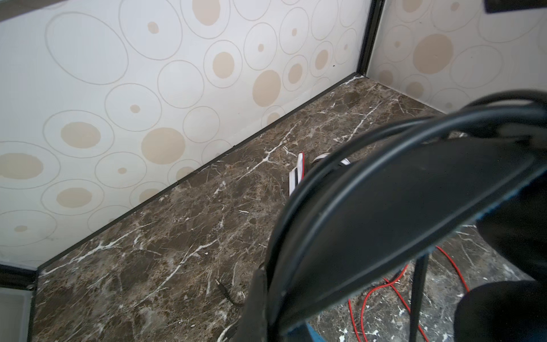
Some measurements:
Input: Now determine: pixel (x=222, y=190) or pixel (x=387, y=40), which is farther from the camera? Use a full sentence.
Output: Between pixel (x=387, y=40) and pixel (x=222, y=190), the one that lies farther from the camera is pixel (x=387, y=40).
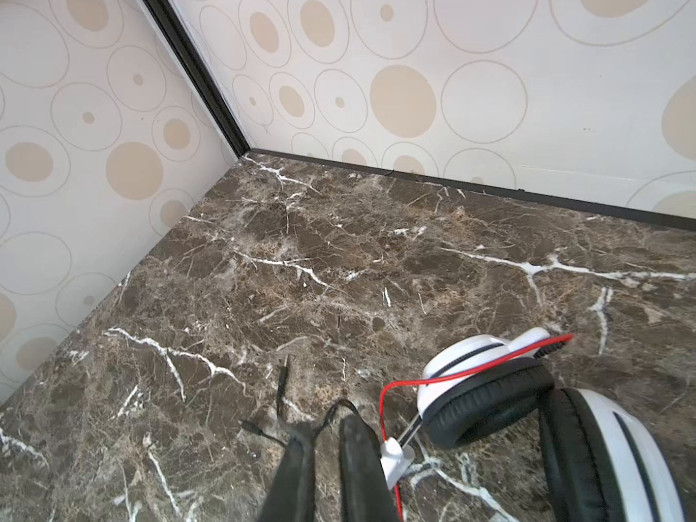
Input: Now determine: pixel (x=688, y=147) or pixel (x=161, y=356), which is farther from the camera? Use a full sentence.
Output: Between pixel (x=161, y=356) and pixel (x=688, y=147), the one that lies farther from the camera is pixel (x=161, y=356).
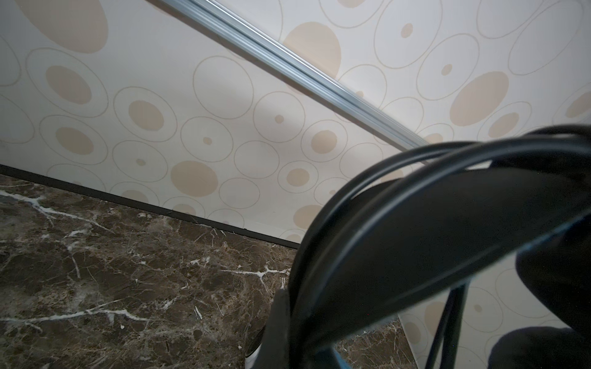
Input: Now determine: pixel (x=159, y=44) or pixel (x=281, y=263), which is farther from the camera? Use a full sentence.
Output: Between pixel (x=281, y=263) and pixel (x=159, y=44), the one that lies farther from the camera is pixel (x=281, y=263).
